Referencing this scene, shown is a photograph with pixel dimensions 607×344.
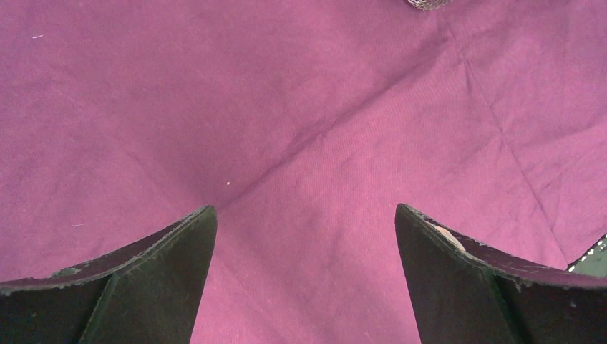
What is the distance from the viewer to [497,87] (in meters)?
0.323

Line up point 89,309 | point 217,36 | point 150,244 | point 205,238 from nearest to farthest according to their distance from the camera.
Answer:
1. point 89,309
2. point 150,244
3. point 205,238
4. point 217,36

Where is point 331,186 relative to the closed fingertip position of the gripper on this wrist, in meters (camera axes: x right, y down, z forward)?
(0.023, -0.006, 0.146)

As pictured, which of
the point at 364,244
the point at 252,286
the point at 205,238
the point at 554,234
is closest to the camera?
the point at 205,238

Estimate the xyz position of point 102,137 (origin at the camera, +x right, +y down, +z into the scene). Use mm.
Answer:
(-168, -29, 250)

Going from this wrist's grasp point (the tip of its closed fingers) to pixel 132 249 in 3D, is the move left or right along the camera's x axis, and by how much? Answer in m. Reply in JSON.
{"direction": "left", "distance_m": 0.052}

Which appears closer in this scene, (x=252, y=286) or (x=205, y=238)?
(x=205, y=238)

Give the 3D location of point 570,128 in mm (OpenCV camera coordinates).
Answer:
(298, -50, 348)

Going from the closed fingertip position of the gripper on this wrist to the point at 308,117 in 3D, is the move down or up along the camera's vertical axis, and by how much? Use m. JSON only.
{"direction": "up", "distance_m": 0.069}

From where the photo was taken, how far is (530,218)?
34.8 centimetres

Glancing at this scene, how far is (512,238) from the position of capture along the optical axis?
1.134 feet

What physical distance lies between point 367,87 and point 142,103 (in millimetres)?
199

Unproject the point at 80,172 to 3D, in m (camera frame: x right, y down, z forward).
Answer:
(-0.185, -0.001, 0.249)

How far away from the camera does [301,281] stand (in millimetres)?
298

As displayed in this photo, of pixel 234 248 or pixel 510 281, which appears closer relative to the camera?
pixel 510 281

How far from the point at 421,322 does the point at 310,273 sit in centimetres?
19.4

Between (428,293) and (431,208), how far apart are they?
0.230m

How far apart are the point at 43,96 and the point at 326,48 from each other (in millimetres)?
233

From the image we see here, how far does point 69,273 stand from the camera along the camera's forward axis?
7.4cm

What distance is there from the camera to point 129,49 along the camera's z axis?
0.248m

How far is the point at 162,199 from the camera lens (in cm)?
26.4

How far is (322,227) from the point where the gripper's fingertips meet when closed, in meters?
0.152

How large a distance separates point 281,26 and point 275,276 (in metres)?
0.227

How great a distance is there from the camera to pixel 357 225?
305 millimetres

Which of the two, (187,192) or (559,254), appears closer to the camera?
(187,192)

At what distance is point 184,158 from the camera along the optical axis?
26.5 centimetres

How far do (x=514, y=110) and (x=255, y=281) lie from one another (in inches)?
12.65
